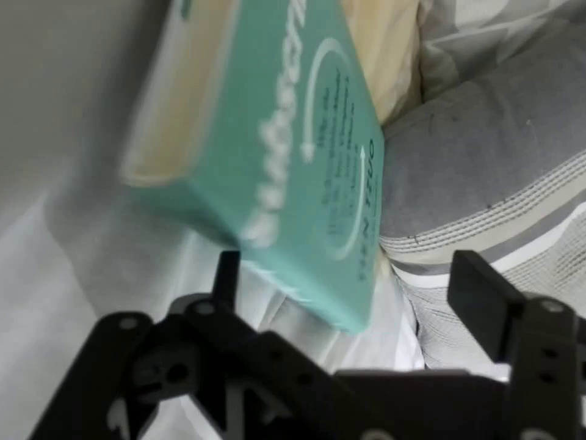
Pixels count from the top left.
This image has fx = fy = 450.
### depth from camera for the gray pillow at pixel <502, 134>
359 millimetres

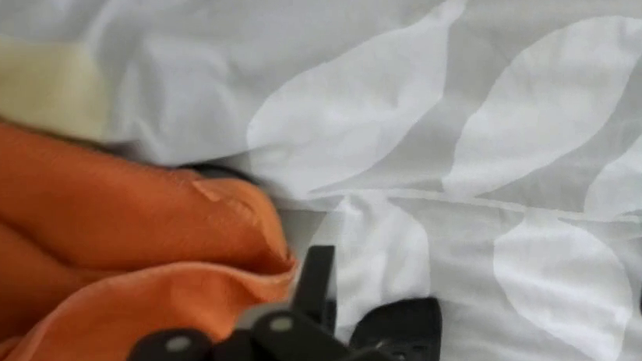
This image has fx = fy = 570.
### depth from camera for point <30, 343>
290 millimetres

